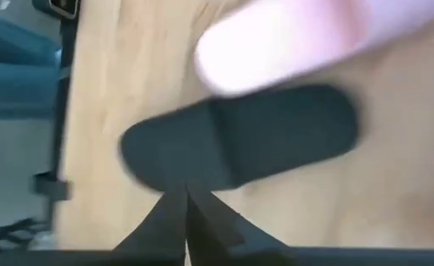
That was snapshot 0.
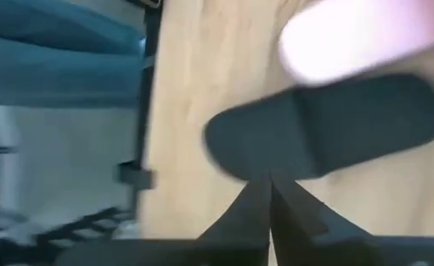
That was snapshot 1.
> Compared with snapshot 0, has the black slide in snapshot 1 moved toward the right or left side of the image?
Right
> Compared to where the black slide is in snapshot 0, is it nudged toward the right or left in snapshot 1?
Right
